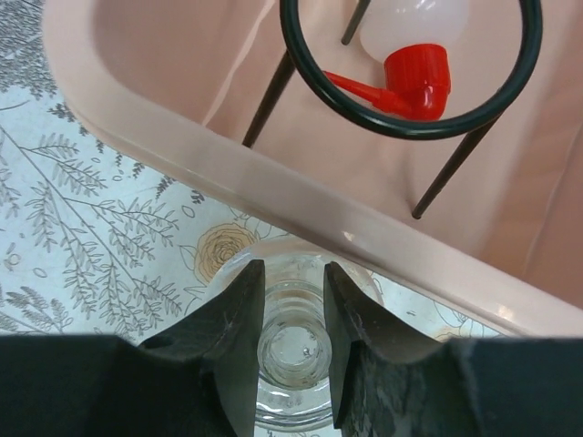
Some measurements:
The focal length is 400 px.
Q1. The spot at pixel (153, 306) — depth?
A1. 22.5 centimeters.

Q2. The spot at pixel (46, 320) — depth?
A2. 22.1 centimeters.

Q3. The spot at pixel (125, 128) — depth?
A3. 9.1 centimeters.

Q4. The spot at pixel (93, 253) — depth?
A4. 22.7 centimeters.

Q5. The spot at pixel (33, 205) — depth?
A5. 22.8 centimeters.

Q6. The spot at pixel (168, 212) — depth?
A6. 23.3 centimeters.

